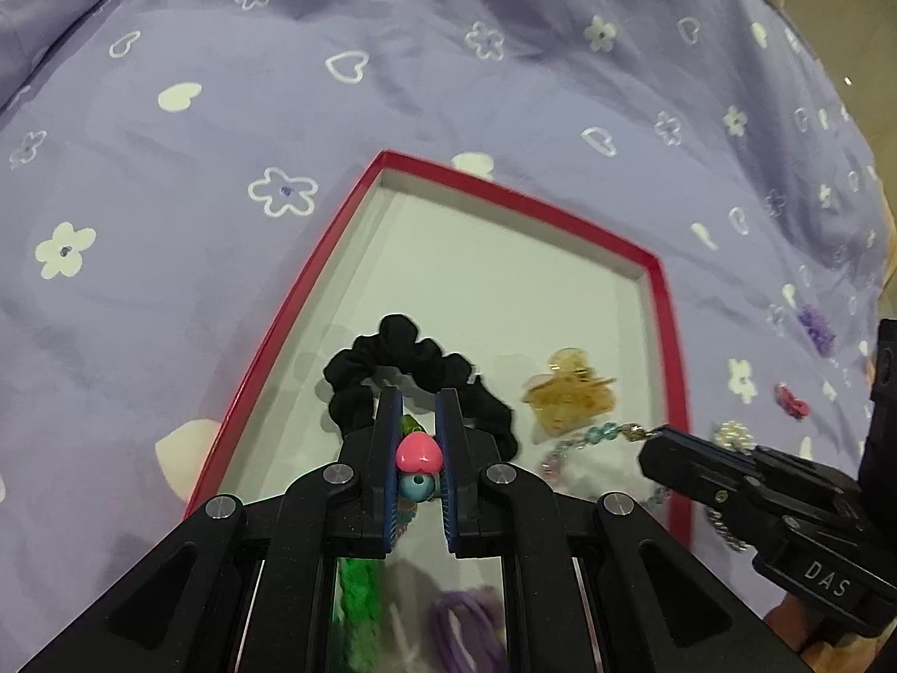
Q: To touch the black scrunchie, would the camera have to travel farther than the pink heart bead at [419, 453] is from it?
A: Yes.
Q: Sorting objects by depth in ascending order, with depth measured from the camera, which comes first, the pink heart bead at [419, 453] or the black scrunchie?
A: The pink heart bead.
